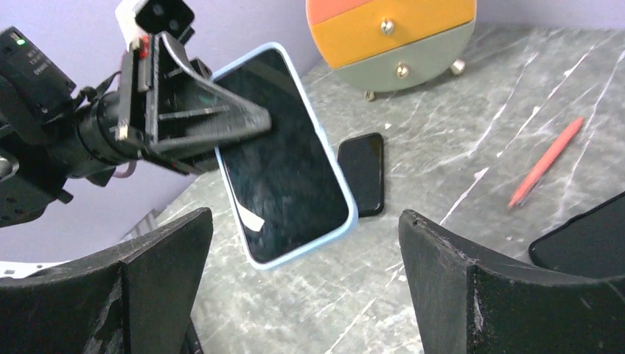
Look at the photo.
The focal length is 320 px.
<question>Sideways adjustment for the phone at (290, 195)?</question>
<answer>left 12 mm</answer>
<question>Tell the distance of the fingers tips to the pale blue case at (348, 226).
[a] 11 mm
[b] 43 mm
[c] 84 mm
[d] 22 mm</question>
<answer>b</answer>
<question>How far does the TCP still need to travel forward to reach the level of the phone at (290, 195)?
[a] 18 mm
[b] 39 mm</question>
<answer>b</answer>
